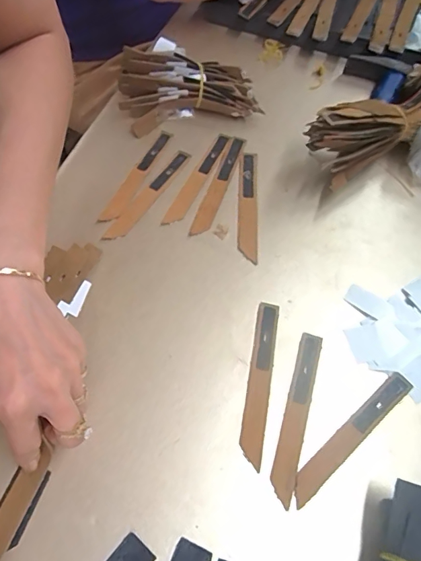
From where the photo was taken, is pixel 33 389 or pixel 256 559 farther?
pixel 256 559

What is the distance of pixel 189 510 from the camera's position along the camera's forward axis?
10.97 inches

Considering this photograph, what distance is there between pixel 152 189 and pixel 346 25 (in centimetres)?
30.5

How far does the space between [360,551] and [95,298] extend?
25.6cm

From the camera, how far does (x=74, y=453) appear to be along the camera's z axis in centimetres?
28.4

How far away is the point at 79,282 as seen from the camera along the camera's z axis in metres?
0.346

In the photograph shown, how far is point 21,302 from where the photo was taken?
24.8 centimetres

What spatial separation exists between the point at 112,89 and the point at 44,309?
0.464 meters

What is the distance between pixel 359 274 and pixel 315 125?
0.465ft

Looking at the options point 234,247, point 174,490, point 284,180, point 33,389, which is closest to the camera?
point 33,389

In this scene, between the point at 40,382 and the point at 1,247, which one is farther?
the point at 1,247

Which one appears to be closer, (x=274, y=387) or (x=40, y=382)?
(x=40, y=382)

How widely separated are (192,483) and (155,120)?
0.341m

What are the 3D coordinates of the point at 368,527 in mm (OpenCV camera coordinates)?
(103, 163, 287)

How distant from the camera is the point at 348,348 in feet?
1.141

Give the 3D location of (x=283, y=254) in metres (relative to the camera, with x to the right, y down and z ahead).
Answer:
(0.063, -0.022, 0.382)

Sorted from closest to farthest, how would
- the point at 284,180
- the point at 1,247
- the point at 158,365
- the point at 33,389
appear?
the point at 33,389 < the point at 1,247 < the point at 158,365 < the point at 284,180

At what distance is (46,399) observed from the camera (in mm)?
231

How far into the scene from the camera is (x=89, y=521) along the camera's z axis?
26.9cm

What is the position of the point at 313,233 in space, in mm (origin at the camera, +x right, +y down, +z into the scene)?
(92, -42, 398)

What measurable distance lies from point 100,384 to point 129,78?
305mm

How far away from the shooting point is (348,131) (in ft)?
1.270

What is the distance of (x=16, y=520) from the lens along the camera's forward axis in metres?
0.260
